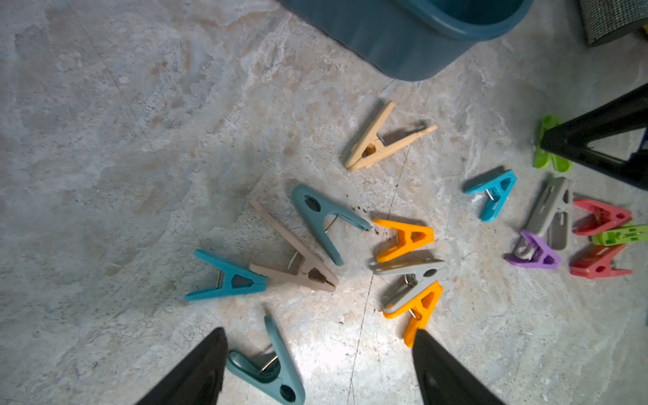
### In this photo, which edge of the teal clothespin located at [280, 365] faces toward the orange clothespin located at [422, 308]: left or right?
right

### Sweeping the orange clothespin located at [422, 308] away from the teal clothespin located at [280, 365] means moving it which way in the image, left or right?
right

